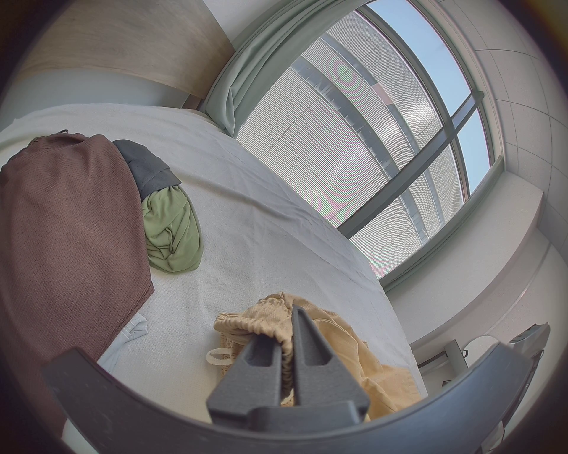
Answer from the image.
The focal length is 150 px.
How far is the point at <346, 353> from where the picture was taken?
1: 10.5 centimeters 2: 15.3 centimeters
1: 10.5 centimeters
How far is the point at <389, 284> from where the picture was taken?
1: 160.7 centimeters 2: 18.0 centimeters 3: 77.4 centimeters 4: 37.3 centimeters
1: 160.7 centimeters
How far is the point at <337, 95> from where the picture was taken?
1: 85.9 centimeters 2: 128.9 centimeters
1: 85.9 centimeters
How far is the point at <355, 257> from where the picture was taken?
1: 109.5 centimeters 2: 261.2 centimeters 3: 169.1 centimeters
1: 109.5 centimeters
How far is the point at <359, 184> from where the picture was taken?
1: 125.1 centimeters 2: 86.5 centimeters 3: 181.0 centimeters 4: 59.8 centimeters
1: 125.1 centimeters
